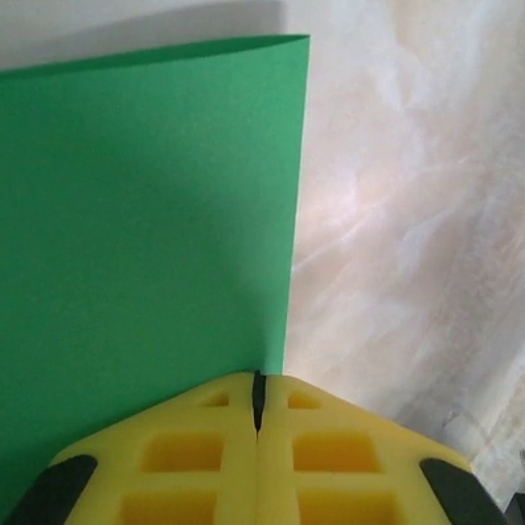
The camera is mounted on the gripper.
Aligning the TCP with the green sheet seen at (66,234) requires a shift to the left.
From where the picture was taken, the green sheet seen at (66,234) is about 2.2 inches away.
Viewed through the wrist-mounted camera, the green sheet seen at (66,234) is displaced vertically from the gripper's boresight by 1.8 inches up.
